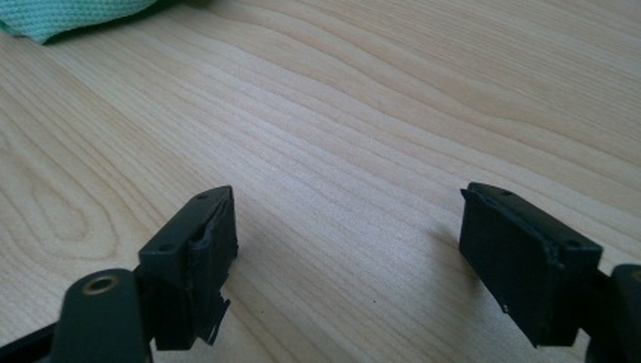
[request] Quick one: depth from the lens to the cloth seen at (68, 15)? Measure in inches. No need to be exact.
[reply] 7 in.
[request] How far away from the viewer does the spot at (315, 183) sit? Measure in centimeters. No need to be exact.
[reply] 14 cm.
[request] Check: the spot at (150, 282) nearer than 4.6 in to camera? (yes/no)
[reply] Yes.
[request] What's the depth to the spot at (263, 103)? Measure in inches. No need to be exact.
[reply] 6 in.
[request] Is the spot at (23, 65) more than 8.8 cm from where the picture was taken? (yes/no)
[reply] Yes.
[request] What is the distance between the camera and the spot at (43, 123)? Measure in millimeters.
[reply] 157 mm.
